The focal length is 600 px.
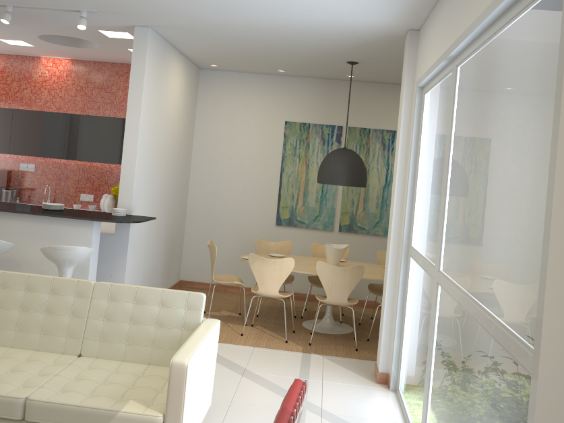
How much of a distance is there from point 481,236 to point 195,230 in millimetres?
6207

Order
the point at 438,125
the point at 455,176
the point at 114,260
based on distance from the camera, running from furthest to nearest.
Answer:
the point at 114,260
the point at 438,125
the point at 455,176

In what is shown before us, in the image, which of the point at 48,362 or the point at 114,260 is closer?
the point at 48,362

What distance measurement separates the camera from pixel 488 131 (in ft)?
9.63

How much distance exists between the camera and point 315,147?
27.9ft

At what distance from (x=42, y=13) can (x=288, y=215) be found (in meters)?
4.22

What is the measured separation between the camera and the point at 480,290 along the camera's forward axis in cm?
287

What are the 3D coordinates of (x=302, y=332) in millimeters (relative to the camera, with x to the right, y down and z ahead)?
(239, 1376, 6966)

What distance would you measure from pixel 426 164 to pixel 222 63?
414cm

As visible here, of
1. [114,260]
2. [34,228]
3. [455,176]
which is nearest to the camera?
[455,176]

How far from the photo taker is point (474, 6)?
124 inches

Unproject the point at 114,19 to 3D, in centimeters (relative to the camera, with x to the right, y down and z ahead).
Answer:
(-171, -195, 592)

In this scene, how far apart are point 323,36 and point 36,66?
16.5 feet

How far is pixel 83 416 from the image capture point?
3.34 m

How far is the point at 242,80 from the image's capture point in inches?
336

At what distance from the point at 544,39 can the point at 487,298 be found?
1.17m

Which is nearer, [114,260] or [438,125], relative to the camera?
[438,125]

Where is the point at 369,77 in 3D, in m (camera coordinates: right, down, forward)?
(1.20, -1.83, 8.07)

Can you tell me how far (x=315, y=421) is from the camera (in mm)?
4538

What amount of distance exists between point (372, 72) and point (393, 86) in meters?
0.84

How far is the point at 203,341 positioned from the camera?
369cm

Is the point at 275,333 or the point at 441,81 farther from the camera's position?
the point at 275,333

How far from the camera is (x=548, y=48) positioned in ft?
7.13
